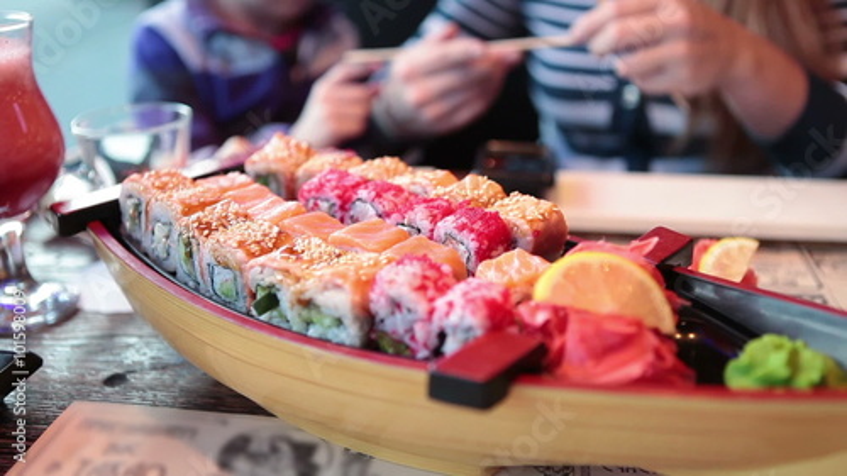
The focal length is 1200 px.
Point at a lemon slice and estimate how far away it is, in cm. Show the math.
Position in the image: (605, 288)
Endpoints: (544, 271), (669, 305)
Apparent span = √((669 − 544)² + (305 − 271)²) = 130 px
Actual span ≈ 5.8 cm
Depth = focal length × actual span / apparent span = 1200 × 5.8 / 130 = 53.5 cm
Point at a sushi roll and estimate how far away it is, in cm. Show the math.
Position in the image: (409, 305)
Endpoints: (398, 354), (419, 256)
Apparent span = √((419 − 398)² + (354 − 256)²) = 100 px
Actual span ≈ 4.4 cm
Depth = focal length × actual span / apparent span = 1200 × 4.4 / 100 = 52.8 cm
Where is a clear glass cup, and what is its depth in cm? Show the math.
Position in the image: (132, 139)
Endpoints: (80, 148), (190, 129)
Apparent span = √((190 − 80)² + (148 − 129)²) = 112 px
Actual span ≈ 7.6 cm
Depth = focal length × actual span / apparent span = 1200 × 7.6 / 112 = 81.4 cm
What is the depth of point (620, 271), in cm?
54.0
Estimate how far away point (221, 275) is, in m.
0.574
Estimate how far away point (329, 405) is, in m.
0.533
